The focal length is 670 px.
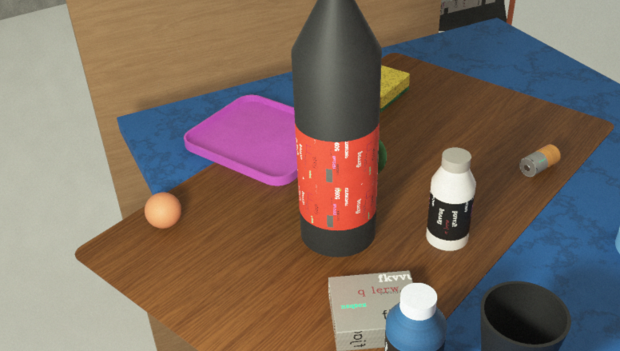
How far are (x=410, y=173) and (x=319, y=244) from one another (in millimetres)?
191

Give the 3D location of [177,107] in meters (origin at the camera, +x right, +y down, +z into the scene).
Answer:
(-0.204, -0.105, 1.033)

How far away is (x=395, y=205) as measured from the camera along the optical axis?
0.822 metres

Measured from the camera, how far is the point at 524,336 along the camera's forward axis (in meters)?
0.618

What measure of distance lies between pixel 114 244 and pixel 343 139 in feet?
1.021

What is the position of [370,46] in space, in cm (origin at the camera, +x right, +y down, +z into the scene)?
(5.6, -12.0, 62.4)

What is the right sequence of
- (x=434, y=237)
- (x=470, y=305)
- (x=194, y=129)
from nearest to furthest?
(x=470, y=305)
(x=434, y=237)
(x=194, y=129)

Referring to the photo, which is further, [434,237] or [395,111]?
[395,111]

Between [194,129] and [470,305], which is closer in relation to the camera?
[470,305]

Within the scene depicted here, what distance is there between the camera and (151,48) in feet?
3.894

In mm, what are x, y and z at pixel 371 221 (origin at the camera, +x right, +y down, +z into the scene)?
(68, 51, 745)

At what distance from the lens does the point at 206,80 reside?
1.271m

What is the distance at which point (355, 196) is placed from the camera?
70.4 cm

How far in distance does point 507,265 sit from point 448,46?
21.40 inches

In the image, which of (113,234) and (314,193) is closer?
(314,193)

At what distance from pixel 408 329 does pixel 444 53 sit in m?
0.699

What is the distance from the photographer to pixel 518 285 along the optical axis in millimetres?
594

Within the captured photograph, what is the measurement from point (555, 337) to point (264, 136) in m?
0.504

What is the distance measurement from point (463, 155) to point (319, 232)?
0.176 metres

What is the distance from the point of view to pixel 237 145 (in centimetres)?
93.5

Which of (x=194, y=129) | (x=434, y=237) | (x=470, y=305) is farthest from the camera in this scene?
(x=194, y=129)

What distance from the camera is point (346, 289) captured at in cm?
67.4

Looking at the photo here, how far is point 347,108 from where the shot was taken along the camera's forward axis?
63.8cm
